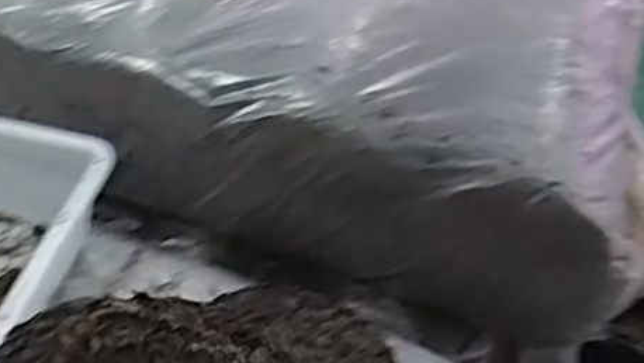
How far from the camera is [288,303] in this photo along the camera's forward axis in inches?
27.17

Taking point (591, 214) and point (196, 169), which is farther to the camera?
point (196, 169)

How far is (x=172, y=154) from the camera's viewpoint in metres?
0.837

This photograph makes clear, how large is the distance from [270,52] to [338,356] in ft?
1.148

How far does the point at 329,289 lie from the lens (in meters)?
0.868

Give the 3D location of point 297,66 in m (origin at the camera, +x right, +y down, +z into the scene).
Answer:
(-0.027, -0.120, 0.851)

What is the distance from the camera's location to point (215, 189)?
0.842 meters

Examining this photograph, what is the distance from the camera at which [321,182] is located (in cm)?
80.1

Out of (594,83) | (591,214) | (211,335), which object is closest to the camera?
(211,335)

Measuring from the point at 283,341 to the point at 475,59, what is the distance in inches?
17.18

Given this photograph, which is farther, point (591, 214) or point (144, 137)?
point (144, 137)

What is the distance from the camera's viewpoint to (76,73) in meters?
0.817

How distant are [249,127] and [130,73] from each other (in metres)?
0.133

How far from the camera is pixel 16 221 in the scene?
808mm

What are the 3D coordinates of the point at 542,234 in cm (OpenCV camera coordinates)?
(20.1, 4.8, 78.1)

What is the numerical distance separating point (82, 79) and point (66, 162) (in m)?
0.099

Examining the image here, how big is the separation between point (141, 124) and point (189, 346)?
0.446 m

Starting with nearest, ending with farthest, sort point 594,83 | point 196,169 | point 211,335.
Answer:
point 211,335
point 196,169
point 594,83

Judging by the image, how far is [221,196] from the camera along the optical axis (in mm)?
845

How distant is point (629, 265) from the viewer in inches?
29.80

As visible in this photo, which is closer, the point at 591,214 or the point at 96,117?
the point at 591,214

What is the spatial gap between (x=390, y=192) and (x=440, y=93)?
18.2 cm

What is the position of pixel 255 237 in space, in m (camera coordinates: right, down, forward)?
(-0.072, 0.058, 0.861)
